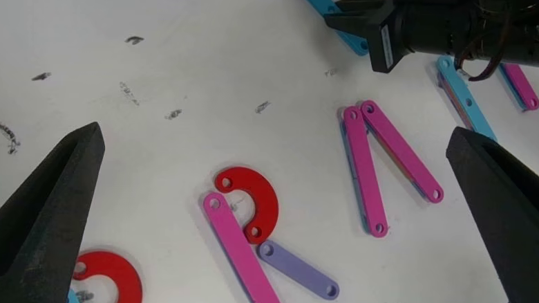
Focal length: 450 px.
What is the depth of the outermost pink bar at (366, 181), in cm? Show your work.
Actual size ≈ 13.1 cm
Opposite edges: (349, 106), (380, 236)
Size in the image = √((380 - 349)² + (236 - 106)²) = 134 px
Depth = focal length × actual size / size in the image = 450 × 13.1 / 134 = 44.0 cm
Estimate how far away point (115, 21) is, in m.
0.401
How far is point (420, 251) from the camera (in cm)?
45.2
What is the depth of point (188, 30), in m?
0.421
